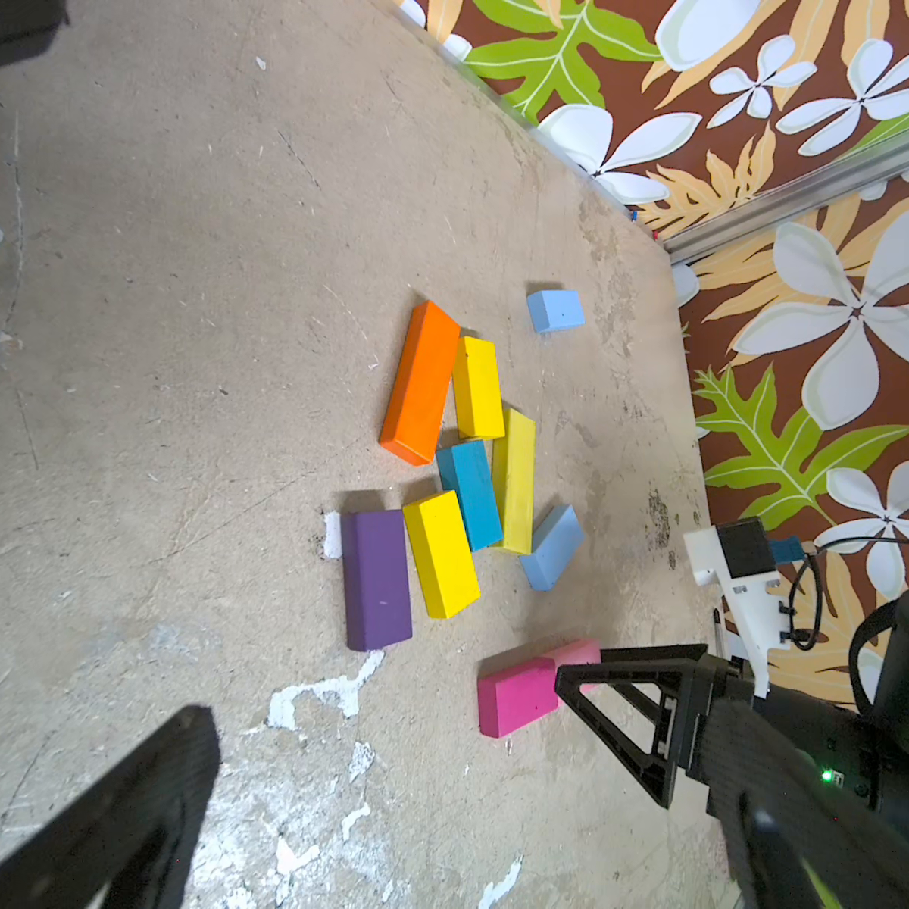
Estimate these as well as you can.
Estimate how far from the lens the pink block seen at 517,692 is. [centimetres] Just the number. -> 30.3
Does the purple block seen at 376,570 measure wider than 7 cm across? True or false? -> False.
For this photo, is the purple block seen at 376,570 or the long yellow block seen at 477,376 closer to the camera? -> purple block
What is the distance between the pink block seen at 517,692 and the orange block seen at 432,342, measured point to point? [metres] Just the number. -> 0.201
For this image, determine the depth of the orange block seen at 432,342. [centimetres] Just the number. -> 30.0
